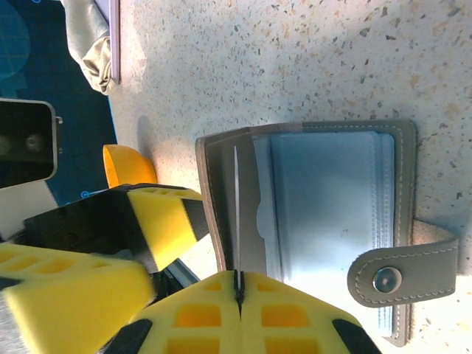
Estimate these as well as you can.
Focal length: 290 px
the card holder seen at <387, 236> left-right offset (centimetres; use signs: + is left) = -6
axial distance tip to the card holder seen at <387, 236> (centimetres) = 3
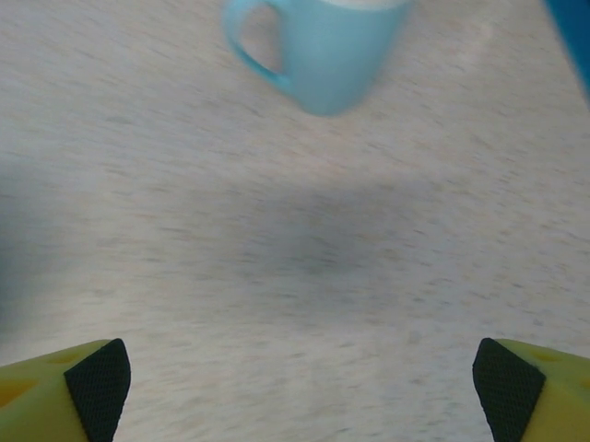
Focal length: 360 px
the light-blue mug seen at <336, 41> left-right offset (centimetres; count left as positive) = -2
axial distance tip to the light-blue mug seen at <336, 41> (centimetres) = 16
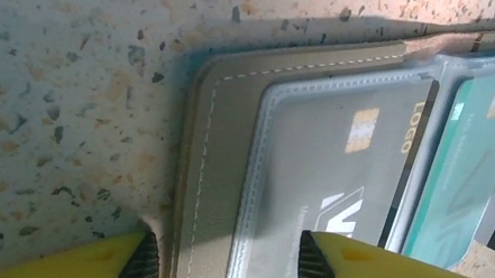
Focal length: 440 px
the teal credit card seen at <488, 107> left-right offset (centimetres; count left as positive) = -8
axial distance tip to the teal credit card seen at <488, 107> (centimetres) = 5
